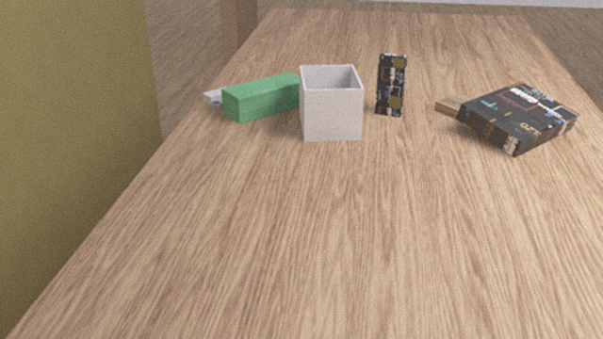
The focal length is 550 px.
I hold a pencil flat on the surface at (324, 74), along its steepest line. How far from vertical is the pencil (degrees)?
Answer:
approx. 0 deg
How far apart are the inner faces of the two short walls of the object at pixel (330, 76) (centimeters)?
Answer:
approx. 8 cm
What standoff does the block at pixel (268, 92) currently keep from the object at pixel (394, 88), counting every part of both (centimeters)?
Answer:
approx. 10 cm
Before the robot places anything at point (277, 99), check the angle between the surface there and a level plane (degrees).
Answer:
approx. 90 deg
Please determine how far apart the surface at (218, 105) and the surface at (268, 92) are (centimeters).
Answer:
approx. 8 cm
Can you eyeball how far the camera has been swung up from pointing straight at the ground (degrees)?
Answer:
approx. 61 deg
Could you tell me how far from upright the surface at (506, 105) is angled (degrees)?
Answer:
approx. 78 deg
